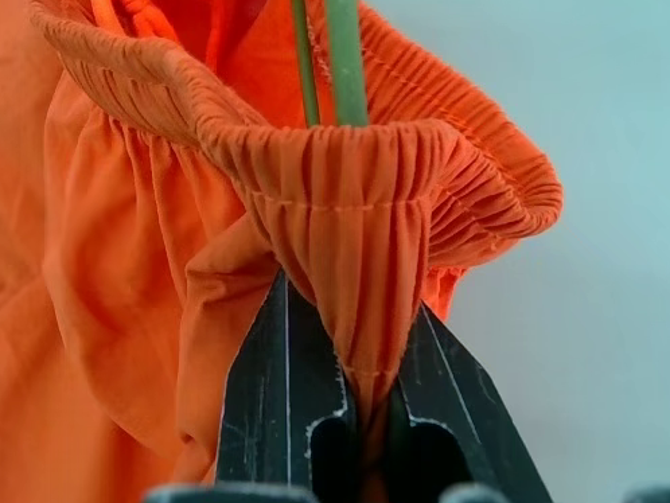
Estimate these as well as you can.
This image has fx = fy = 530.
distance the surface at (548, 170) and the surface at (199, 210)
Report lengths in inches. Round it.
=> 3 inches
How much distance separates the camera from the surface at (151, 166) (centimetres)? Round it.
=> 13 centimetres
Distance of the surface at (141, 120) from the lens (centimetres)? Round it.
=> 11 centimetres
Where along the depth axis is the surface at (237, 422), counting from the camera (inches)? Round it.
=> 2 inches
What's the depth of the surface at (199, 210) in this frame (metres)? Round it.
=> 0.11 metres
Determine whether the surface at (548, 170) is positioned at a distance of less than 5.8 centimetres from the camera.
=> no
